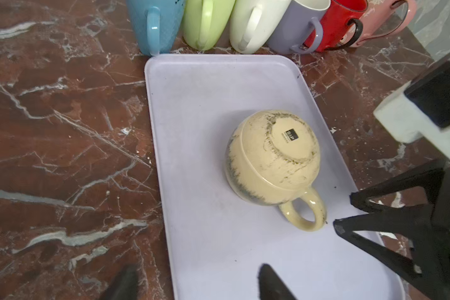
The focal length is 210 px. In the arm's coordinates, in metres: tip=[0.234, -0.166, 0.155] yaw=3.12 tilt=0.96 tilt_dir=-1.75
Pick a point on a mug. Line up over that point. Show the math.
Mug: pixel (271, 155)
Spot straight below the gripper: (167, 276)
Error right in the picture ≈ 0.085 m
Error up in the picture ≈ 0.095 m
Picture right, in the arm's axes = (cos(yaw), sin(yaw)) = (cos(3.12), sin(3.12)) = (-1.000, 0.022)
Picture up, in the arm's axes = (-sin(yaw), cos(yaw)) = (-0.022, -1.000)
Move = error right × picture right + error up × picture up = 0.085 × (-1.000, 0.022) + 0.095 × (-0.022, -1.000) = (-0.087, -0.093) m
Goal = tip + move = (0.234, -0.166) + (-0.087, -0.093) = (0.147, -0.259) m
Distance to move = √((-0.087)² + (-0.093)²) = 0.127 m
Lined up before the move (within 0.02 m)? 0.127 ≥ 0.02, so no
